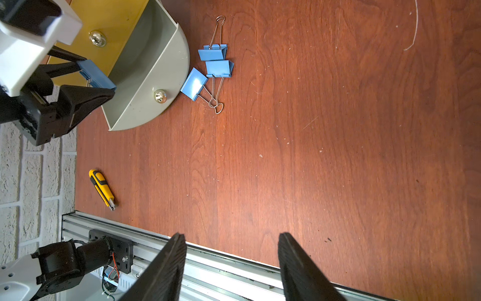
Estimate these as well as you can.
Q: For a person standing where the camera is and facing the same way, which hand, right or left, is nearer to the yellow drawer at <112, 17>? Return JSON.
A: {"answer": "left"}
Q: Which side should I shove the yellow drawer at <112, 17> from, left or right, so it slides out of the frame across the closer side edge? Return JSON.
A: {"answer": "right"}
